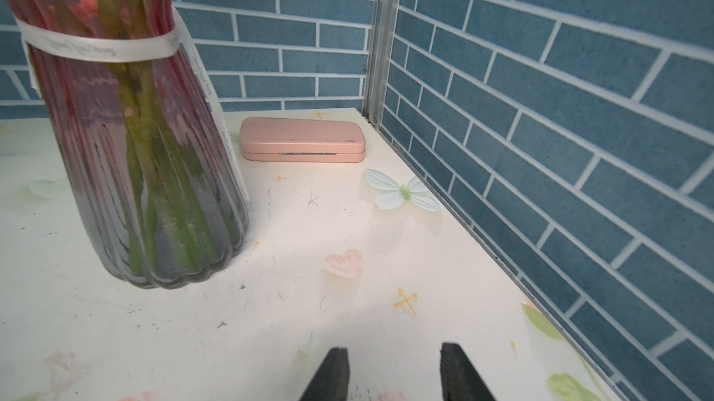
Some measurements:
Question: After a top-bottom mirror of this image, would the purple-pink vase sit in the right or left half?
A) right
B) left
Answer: B

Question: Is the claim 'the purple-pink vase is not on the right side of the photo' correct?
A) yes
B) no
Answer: A

